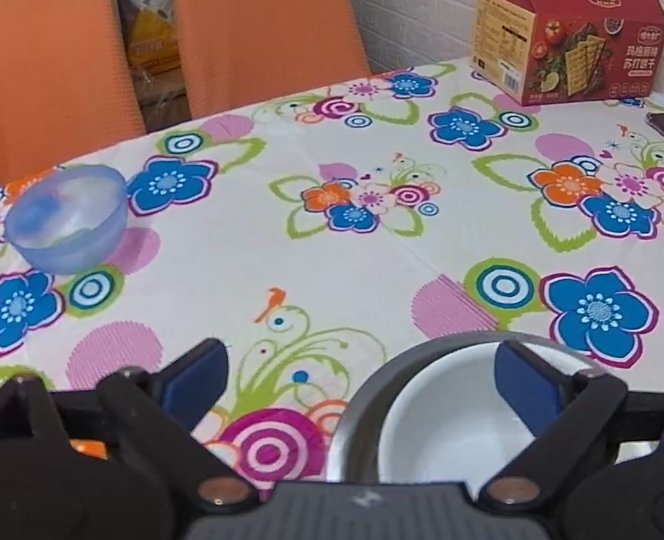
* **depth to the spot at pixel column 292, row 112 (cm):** 48.1
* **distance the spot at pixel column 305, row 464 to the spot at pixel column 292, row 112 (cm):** 35.9
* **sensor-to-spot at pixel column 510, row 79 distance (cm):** 49.2
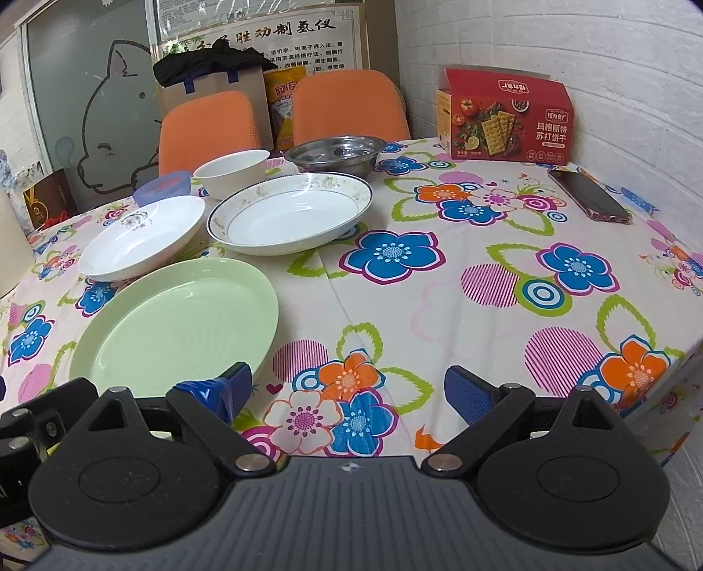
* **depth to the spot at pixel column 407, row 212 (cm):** 34.7
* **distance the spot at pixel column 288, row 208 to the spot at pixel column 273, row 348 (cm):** 21.4
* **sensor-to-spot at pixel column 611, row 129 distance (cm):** 35.1
